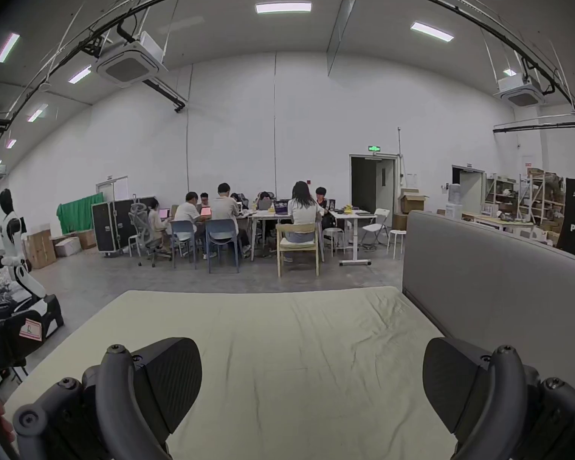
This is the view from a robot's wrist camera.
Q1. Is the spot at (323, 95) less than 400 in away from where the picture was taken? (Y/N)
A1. Y

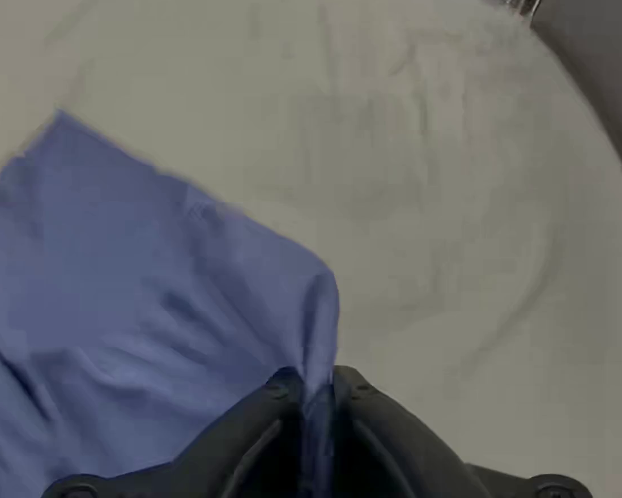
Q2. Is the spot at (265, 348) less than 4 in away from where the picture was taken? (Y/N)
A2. N

